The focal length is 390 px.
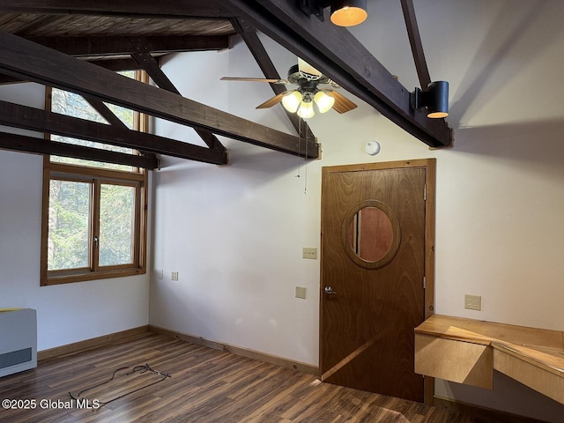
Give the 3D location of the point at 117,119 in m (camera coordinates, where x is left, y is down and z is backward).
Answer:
(1.84, -1.03, -4.36)

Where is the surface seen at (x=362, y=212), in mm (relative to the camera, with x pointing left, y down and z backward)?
(-751, 12, -3627)

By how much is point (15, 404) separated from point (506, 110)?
460 cm

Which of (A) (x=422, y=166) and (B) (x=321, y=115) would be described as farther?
(B) (x=321, y=115)

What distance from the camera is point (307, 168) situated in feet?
13.2

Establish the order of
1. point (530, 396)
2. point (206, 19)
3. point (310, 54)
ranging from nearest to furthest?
point (310, 54) < point (530, 396) < point (206, 19)

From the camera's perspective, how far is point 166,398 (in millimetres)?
3338

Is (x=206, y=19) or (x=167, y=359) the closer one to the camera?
(x=206, y=19)

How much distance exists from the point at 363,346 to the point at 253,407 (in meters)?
1.12

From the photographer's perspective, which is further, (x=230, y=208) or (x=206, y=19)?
(x=230, y=208)

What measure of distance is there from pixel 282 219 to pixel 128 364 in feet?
7.32

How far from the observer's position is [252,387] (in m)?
3.61

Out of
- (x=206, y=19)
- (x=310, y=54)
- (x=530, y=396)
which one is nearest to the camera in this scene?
(x=310, y=54)

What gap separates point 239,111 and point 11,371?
352 cm

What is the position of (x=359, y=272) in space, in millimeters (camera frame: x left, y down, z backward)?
(-723, 568, -3611)

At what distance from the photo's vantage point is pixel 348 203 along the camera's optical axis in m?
3.69

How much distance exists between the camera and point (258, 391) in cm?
352

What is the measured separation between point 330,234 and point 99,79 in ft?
7.88

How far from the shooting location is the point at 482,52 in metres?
3.13

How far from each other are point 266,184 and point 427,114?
210 cm

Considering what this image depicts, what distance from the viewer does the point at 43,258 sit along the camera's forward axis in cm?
424

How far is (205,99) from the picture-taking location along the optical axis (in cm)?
479

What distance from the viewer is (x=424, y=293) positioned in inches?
130
